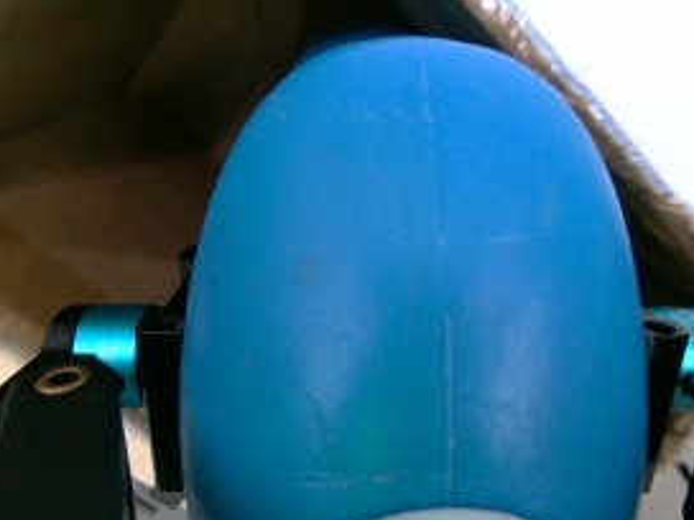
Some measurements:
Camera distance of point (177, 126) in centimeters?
23.6 centimetres
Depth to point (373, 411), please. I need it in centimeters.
6.0 centimetres
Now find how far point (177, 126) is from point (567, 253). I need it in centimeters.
20.5 centimetres
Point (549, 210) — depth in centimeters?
6.6 centimetres
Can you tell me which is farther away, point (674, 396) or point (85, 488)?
Point (674, 396)
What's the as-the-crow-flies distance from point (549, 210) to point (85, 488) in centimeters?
6.0 centimetres
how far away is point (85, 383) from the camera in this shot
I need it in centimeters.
7.0 centimetres
